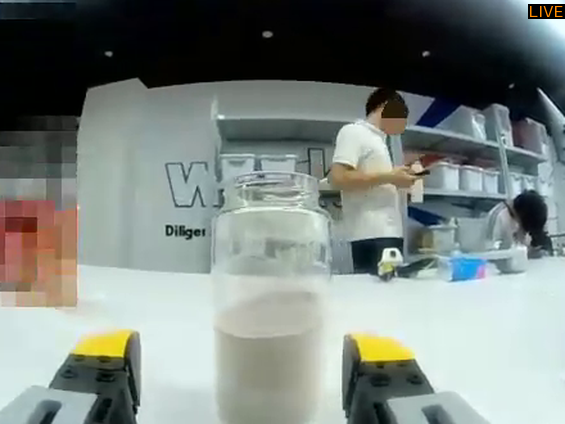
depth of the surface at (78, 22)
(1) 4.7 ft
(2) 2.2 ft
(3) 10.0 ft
1
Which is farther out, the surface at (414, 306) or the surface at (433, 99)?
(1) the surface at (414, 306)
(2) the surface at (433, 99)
2
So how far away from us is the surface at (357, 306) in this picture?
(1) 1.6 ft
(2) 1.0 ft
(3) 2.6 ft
1
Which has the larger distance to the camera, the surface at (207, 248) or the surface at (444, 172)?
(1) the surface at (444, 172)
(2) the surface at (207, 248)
2
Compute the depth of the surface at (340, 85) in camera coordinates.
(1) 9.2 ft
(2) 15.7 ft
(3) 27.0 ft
1
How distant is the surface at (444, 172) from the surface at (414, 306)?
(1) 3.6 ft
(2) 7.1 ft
2
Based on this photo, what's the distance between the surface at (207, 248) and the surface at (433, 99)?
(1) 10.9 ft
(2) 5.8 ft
1
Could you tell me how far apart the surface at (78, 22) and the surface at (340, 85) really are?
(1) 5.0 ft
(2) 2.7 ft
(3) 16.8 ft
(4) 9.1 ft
4
